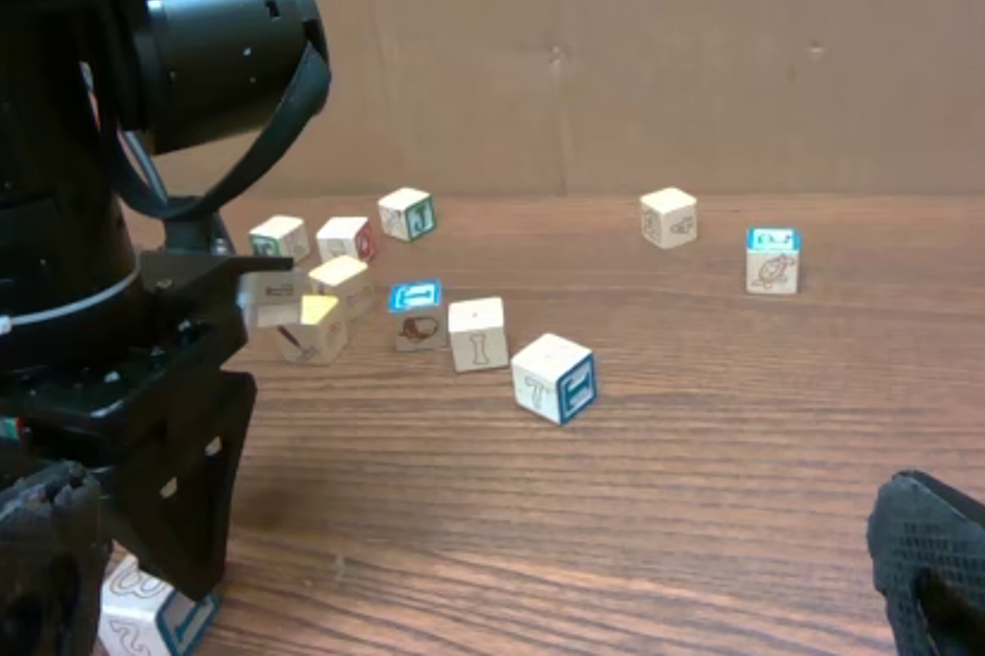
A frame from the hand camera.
[INFO] the pale cube at x=554, y=361 L/R: Right.
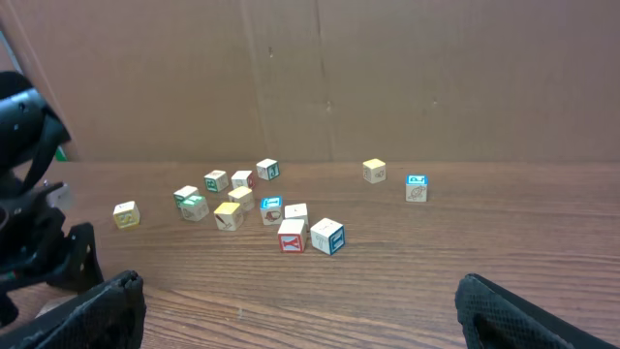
[INFO] the Y-printed cube at x=327, y=229 L/R: Right.
